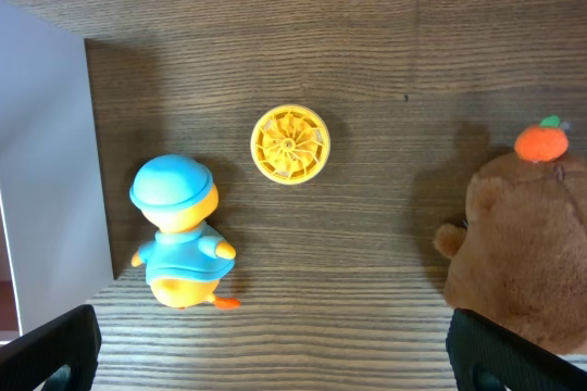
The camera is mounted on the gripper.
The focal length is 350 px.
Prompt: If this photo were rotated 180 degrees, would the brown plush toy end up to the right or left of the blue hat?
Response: Left

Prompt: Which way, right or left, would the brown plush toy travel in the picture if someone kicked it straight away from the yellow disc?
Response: Right

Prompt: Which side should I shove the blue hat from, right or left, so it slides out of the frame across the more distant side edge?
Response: Left

